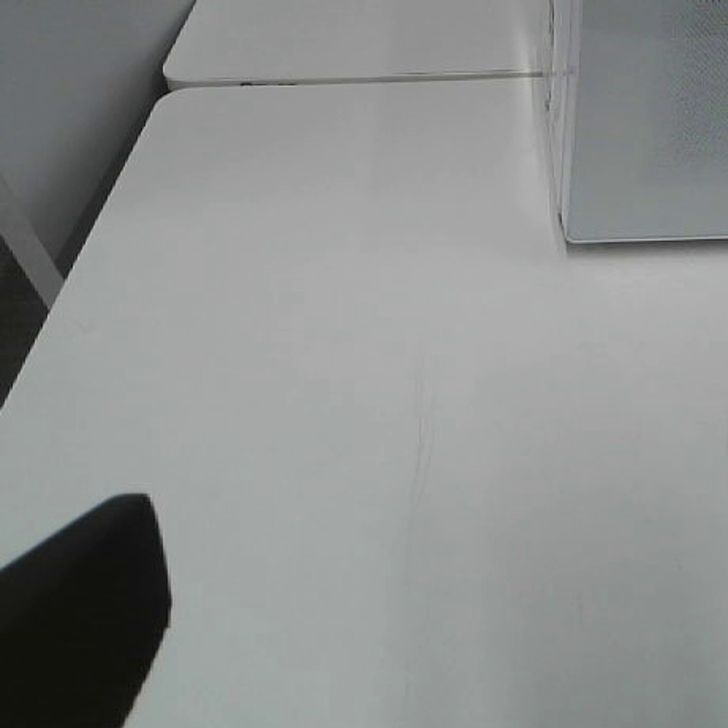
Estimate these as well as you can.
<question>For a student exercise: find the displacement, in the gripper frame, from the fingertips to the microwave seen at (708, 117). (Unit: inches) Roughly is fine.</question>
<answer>right 5 / up 1 / forward 14</answer>
